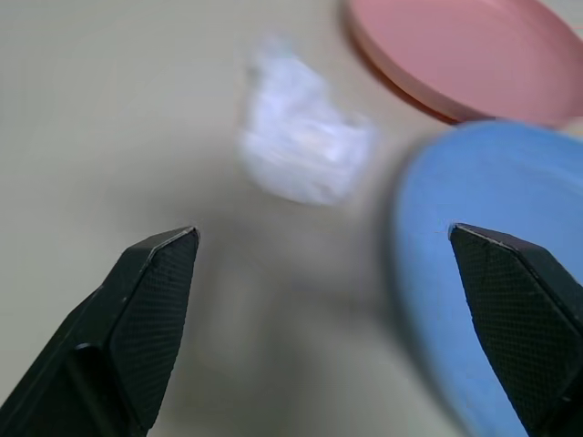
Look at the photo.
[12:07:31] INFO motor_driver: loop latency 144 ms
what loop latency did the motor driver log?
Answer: 144 ms
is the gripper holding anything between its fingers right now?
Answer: no, nothing's between them
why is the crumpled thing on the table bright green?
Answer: it's not green, it's white
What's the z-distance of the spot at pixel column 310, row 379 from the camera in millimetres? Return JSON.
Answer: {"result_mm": 129}
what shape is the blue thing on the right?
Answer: it looks round, with a curved edge like a plate.
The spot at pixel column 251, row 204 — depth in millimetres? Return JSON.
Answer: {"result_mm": 171}
